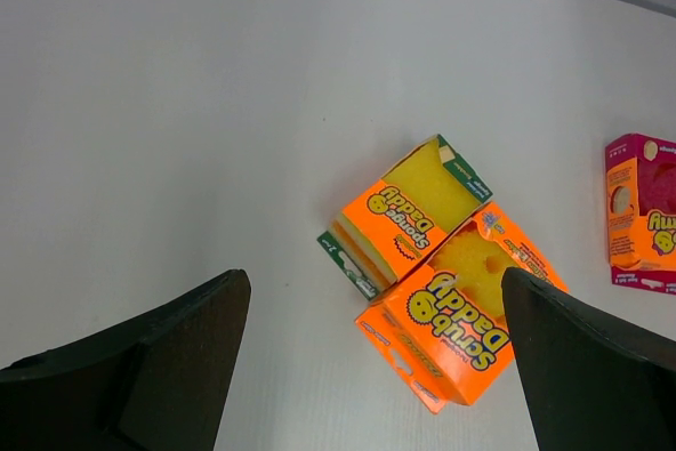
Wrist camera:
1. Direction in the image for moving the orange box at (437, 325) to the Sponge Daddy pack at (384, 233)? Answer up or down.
up
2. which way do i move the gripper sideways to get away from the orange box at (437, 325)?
left
